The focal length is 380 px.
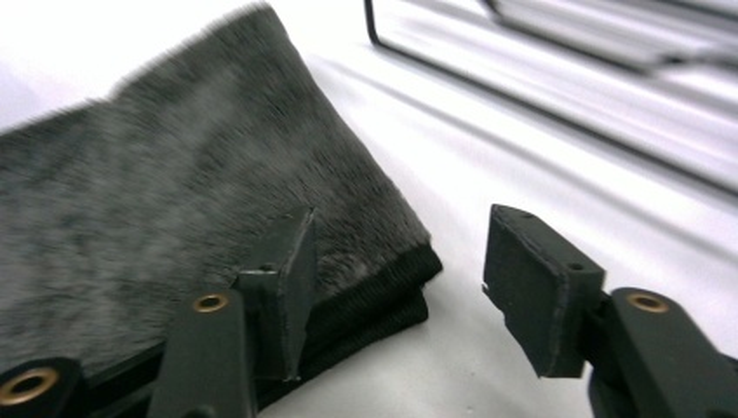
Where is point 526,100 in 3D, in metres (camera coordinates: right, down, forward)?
(0.073, -0.050, 0.173)

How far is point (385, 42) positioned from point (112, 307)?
0.172 meters

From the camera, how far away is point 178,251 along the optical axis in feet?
0.436

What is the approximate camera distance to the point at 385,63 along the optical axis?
195mm

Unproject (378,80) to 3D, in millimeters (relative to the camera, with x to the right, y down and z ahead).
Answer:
(5, -64, 189)

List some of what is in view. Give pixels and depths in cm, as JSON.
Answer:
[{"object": "towel", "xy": [174, 227], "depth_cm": 14.1}, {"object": "rack", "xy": [557, 79], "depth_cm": 17.9}]

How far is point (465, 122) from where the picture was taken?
0.169 metres

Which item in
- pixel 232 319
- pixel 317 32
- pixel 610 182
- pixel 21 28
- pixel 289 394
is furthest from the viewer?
pixel 21 28

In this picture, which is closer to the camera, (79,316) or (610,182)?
(79,316)

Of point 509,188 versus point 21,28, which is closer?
point 509,188

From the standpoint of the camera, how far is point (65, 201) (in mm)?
161

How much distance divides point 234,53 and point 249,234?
3.75 inches

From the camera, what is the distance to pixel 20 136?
0.573 ft

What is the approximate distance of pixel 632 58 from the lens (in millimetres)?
182

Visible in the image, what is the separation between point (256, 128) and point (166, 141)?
0.138 ft

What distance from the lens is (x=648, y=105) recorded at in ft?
0.544

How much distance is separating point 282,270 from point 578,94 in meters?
0.165

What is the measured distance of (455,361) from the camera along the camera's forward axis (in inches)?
4.63
